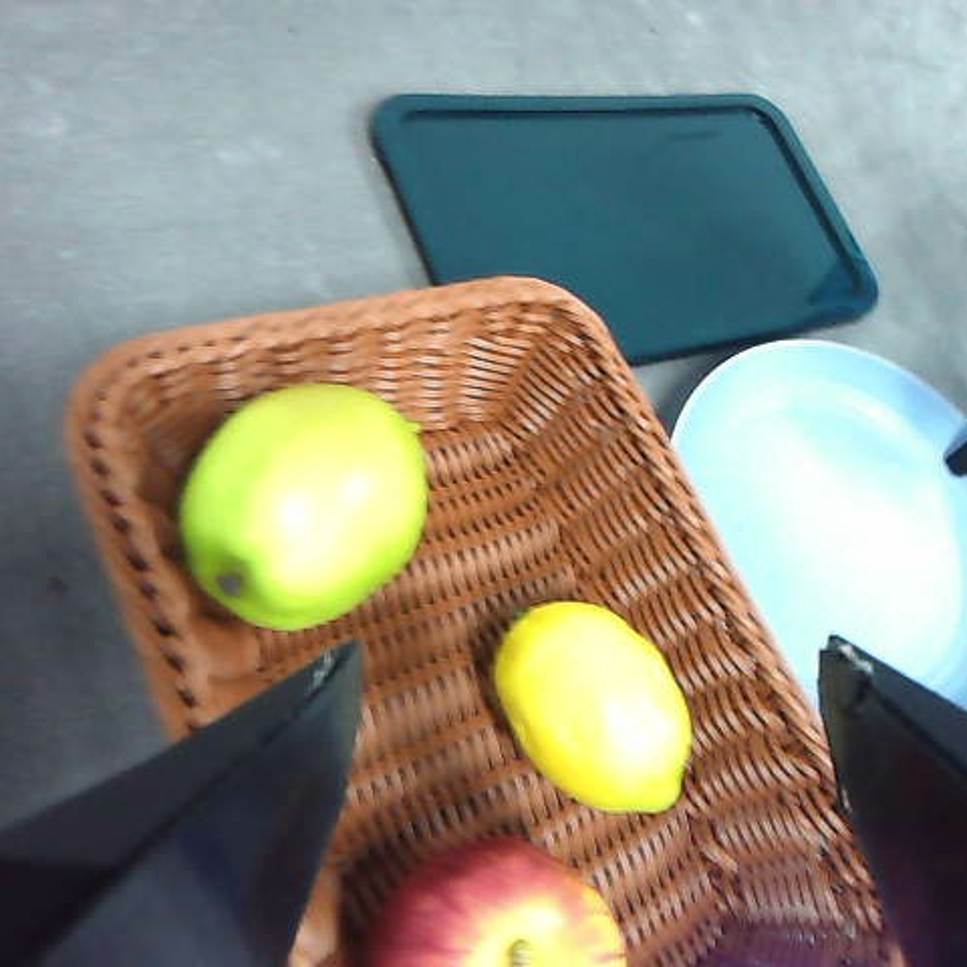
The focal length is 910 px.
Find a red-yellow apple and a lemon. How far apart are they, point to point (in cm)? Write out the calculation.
Red-yellow apple: pixel (498, 907), depth: about 27.1 cm
Lemon: pixel (593, 704), depth: about 30.0 cm
Offset in the image plane: about 6.0 cm
Depth offset = 30.0 - 27.1 = 2.9 cm
Total distance = sqrt(offset in the image plane^2 + depth offset^2) = sqrt(6.0^2 + 2.9^2) = 6.7 cm
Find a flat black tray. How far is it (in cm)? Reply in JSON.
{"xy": [619, 212], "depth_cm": 49.3}
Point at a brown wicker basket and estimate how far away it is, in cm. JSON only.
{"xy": [536, 381], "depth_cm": 38.6}
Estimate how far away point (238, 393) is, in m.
0.321
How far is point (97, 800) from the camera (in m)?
0.086
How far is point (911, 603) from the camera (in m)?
0.459
